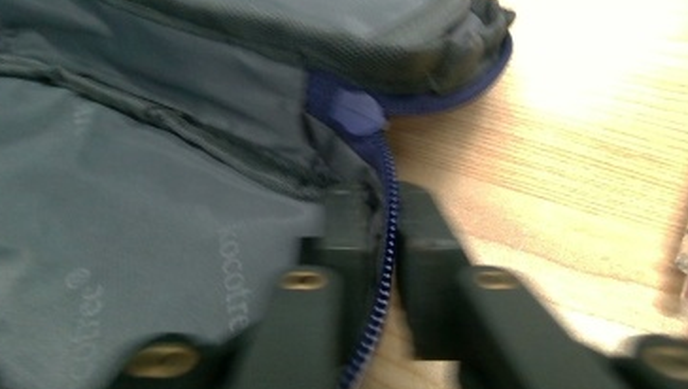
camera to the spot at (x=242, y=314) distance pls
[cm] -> 10.3 cm
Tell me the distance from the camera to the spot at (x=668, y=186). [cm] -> 12.5 cm
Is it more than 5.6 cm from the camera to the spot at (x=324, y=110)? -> yes
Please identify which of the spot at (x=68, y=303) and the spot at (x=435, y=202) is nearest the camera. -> the spot at (x=435, y=202)
